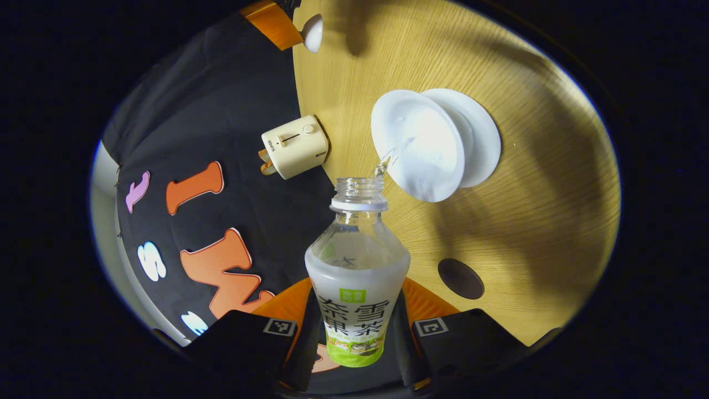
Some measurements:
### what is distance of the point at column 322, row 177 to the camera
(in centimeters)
Approximately 63.7 cm.

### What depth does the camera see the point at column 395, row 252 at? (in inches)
Approximately 3.6 in.

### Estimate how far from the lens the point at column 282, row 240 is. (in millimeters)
Approximately 534 mm.

